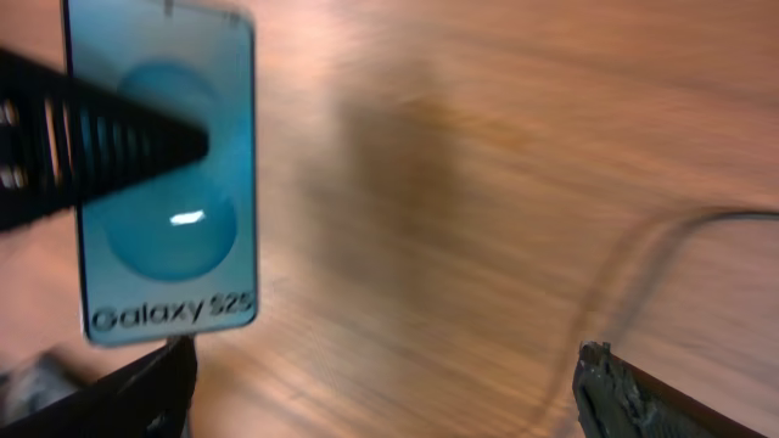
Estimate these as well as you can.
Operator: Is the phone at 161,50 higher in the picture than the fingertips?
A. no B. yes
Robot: B
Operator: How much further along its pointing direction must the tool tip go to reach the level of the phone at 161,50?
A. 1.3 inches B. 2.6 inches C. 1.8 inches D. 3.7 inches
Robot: D
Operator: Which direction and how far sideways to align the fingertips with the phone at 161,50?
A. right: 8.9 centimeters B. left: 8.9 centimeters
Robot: B
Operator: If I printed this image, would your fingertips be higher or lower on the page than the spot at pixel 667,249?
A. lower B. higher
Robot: A
